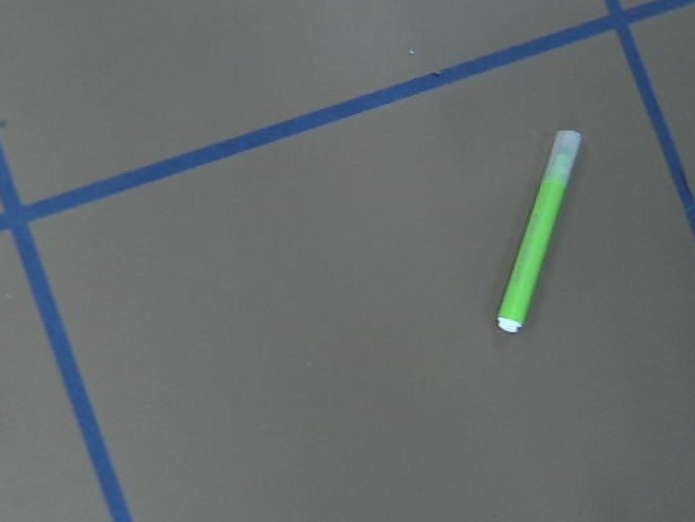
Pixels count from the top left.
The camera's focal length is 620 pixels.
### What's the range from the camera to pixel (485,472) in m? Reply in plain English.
Seen from the camera, pixel (485,472) lies at a depth of 0.39 m.

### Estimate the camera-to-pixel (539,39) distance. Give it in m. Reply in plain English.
The distance between the lens and pixel (539,39) is 0.41 m.

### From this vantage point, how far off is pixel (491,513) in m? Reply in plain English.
Pixel (491,513) lies at roughly 0.39 m from the camera.

